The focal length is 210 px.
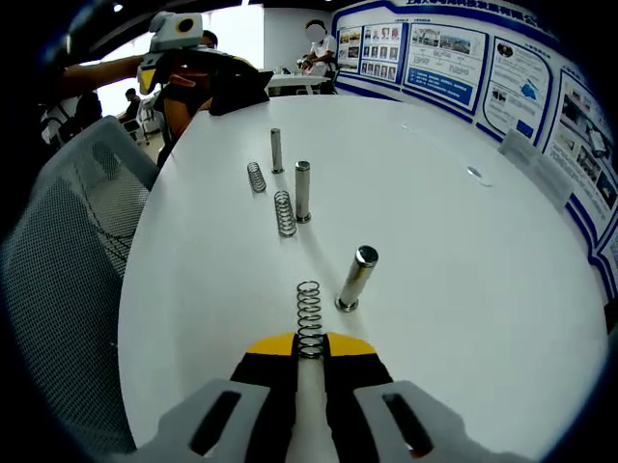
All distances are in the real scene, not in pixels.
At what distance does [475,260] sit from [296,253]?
0.187 meters

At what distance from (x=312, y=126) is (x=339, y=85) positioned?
4.362m

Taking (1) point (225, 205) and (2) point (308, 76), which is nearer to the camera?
(1) point (225, 205)

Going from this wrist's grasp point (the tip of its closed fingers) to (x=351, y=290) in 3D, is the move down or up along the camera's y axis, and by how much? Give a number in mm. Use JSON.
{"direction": "up", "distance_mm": 32}

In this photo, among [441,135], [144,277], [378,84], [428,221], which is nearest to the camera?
[144,277]

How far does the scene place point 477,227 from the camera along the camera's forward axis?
0.201 metres

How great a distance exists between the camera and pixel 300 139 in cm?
33.0

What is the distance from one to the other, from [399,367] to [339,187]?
0.192 meters

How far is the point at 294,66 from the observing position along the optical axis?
317.4cm

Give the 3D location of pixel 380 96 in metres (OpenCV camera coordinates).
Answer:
(1.094, -2.273, 2.550)

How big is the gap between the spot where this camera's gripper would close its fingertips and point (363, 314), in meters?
0.033

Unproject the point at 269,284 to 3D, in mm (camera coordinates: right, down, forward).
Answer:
(-31, 34, 146)

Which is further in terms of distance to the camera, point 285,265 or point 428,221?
point 428,221

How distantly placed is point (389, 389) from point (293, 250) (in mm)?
130

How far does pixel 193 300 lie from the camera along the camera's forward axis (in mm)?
131

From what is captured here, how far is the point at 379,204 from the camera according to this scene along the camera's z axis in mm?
215

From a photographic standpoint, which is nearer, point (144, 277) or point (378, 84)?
point (144, 277)

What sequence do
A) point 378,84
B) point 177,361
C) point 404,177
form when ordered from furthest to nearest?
point 378,84 > point 404,177 > point 177,361

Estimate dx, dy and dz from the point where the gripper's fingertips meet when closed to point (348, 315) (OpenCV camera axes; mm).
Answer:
(20, -9, 6)

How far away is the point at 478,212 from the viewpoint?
22.3 centimetres

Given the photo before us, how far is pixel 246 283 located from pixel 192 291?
0.046 metres

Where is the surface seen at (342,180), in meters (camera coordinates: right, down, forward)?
(0.037, -0.071, 0.241)

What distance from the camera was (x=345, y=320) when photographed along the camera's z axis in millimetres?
130

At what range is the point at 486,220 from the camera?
0.213 m

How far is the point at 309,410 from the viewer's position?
8.8 centimetres

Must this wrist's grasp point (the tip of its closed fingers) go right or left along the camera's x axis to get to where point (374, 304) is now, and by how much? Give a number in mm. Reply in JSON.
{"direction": "right", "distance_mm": 41}

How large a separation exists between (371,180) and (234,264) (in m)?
0.190
